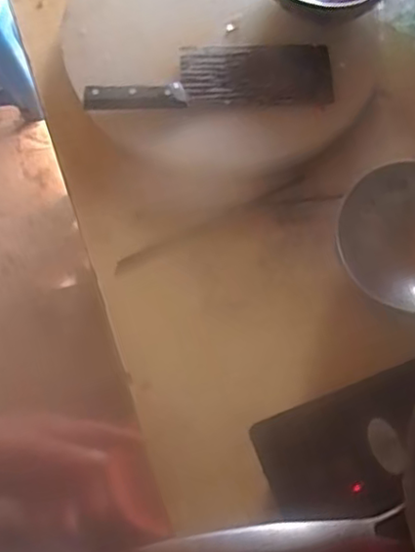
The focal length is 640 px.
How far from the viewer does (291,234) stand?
28.64 inches

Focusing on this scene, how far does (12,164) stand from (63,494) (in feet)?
4.496

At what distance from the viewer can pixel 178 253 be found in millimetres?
740

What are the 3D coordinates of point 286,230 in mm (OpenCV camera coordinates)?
(91, -52, 730)

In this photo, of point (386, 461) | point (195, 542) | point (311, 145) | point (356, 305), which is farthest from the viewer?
point (311, 145)

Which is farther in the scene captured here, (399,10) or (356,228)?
(399,10)

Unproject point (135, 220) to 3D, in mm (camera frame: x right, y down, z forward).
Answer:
(-82, -63, 750)

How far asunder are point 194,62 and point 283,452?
0.463 metres

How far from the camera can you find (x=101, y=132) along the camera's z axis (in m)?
0.768

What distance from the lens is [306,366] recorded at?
0.670 m

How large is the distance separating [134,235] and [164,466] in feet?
0.855

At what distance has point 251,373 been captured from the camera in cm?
68.4

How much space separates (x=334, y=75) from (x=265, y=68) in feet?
0.278

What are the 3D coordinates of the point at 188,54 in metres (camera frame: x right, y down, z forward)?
(-0.021, -0.263, 0.770)

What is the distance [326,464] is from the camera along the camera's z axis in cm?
55.3

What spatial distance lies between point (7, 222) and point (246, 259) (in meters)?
1.181

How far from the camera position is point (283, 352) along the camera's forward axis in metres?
0.684

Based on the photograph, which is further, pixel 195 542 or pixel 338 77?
pixel 338 77

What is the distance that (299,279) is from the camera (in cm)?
70.9

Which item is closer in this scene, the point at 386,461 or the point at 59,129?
the point at 386,461

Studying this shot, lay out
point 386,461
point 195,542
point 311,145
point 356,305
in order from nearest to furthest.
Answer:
point 195,542 < point 386,461 < point 356,305 < point 311,145

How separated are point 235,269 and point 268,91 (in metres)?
0.218

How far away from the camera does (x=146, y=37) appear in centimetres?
79.6
